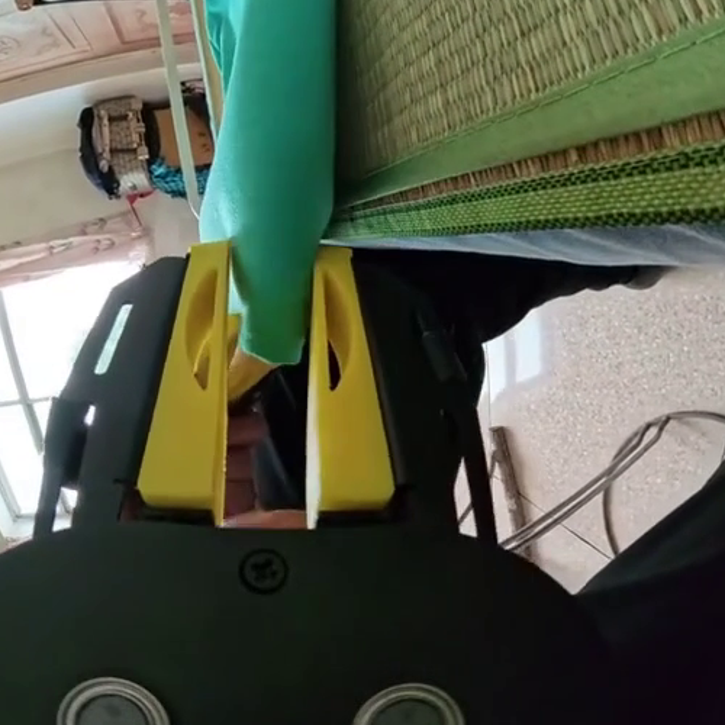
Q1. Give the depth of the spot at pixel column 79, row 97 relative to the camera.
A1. 143.0 centimeters

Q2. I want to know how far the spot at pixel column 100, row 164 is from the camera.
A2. 160.5 centimeters

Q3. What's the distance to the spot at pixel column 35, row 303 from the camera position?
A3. 240.0 centimeters

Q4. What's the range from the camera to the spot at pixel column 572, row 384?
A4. 79.6 centimeters

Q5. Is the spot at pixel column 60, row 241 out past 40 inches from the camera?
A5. yes

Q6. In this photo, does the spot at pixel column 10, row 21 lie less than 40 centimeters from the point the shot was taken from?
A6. no

